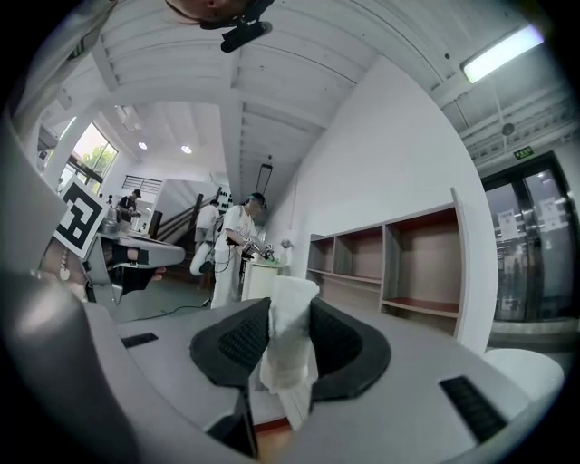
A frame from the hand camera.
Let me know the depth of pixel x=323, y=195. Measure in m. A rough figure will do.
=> That's 1.26 meters.
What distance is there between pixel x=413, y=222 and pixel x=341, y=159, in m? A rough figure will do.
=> My estimate is 0.91 meters.
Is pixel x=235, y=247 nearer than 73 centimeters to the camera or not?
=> No
